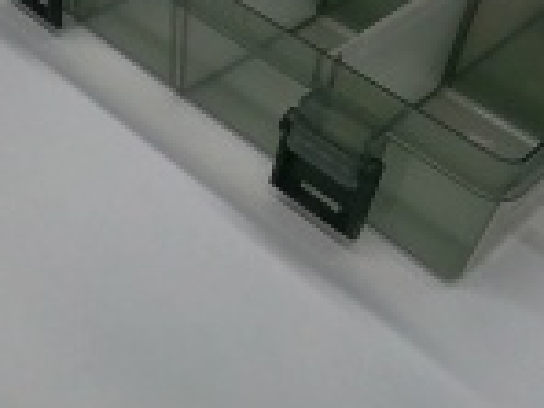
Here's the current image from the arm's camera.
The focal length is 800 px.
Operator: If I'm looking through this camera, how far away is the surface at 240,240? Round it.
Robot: 8 inches
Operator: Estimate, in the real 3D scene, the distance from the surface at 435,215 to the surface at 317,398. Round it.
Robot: 2 inches
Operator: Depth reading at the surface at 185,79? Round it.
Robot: 9 inches
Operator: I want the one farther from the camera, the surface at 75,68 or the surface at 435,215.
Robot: The surface at 75,68
